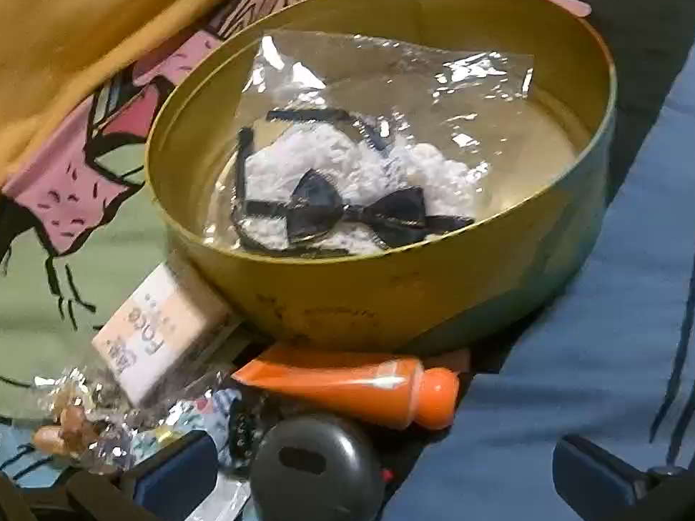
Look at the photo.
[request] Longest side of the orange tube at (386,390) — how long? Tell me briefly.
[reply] My estimate is 10.1 centimeters.
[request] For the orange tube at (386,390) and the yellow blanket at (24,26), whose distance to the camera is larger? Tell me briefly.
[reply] Probably the yellow blanket.
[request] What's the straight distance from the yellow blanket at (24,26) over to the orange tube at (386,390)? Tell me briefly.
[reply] It's about 48.9 centimeters.
